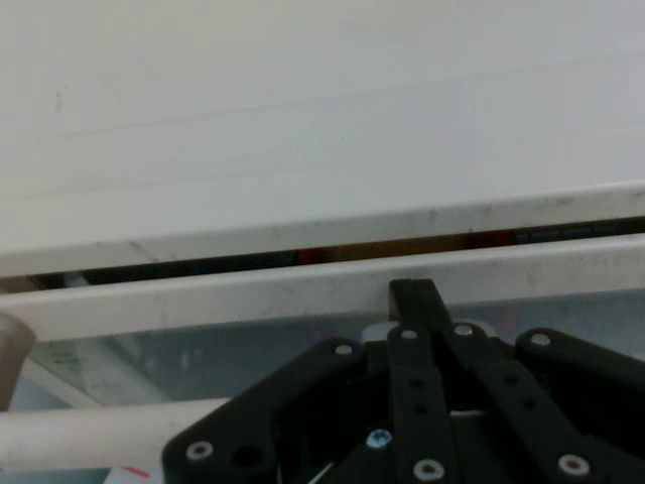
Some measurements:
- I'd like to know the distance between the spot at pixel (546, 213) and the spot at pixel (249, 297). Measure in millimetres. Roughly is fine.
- 94 mm
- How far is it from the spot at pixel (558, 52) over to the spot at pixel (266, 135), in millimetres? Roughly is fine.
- 102 mm
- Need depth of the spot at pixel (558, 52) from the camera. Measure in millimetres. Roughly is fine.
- 206 mm
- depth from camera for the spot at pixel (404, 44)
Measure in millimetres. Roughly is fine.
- 222 mm
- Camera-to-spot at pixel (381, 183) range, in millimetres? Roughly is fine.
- 187 mm
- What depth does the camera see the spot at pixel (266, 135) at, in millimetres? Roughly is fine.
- 207 mm
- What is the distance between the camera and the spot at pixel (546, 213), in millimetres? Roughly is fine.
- 177 mm
